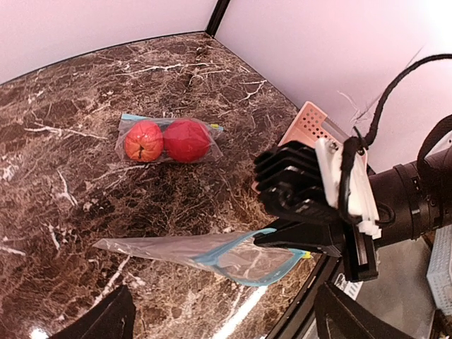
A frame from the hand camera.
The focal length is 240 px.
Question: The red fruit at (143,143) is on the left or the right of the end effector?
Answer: left

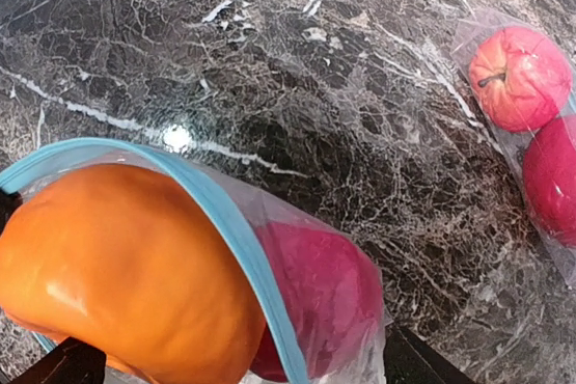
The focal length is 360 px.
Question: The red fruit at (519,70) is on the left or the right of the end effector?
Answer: right

